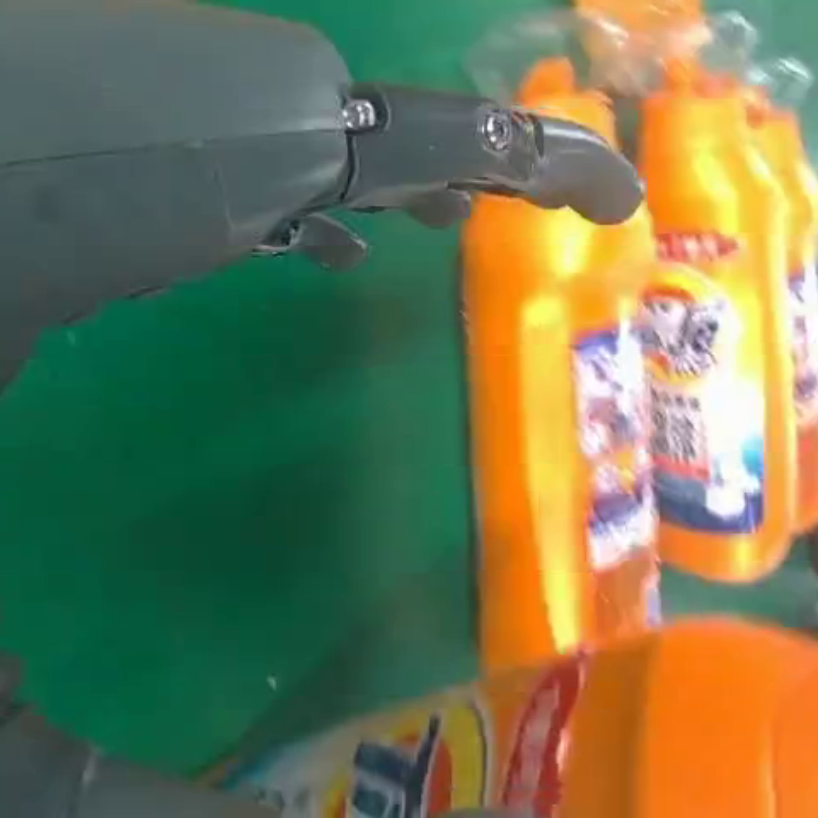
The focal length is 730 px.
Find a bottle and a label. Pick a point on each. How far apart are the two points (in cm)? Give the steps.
Bottle: at (779, 77), depth ~ 42.3 cm
Label: at (708, 416), depth ~ 38.6 cm
Offset across the image ~ 20.5 cm
Depth offset = 42.3 - 38.6 = 3.7 cm
Straight-line distance = sqrt(offset across the image**2 + depth offset**2) = sqrt(20.5**2 + 3.7**2) = 20.8 cm
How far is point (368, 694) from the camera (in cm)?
31.4
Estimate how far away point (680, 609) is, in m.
0.547
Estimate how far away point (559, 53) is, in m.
0.329
